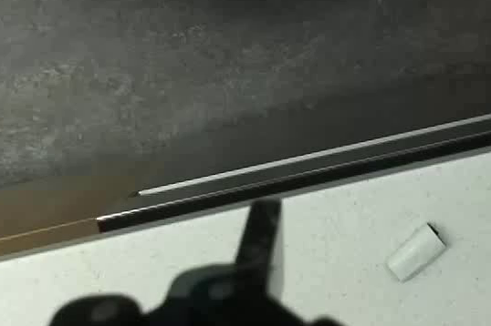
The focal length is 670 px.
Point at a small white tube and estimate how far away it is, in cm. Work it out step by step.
Location: (417, 251)
Endpoints: (392, 271), (437, 234)
Size in pixels = √((437 − 392)² + (271 − 234)²) = 58 px
True size ≈ 5.3 cm
Depth = focal length × true size ÷ size in pixels = 670 × 5.3 ÷ 58 = 61.2 cm
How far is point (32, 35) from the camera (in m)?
1.51
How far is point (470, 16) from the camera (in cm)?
153.3
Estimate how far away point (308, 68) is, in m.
1.54
